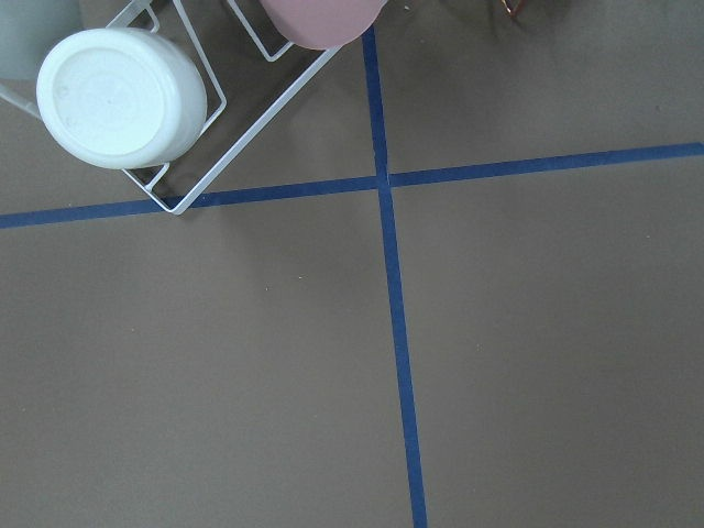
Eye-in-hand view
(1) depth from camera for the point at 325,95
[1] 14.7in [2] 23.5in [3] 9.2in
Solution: 1
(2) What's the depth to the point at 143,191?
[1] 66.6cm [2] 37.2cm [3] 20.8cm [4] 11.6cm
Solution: 2
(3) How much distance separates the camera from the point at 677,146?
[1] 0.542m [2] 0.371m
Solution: 2
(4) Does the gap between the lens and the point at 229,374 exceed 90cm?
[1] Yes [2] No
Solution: 2
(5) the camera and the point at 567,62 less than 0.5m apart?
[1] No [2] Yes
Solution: 2
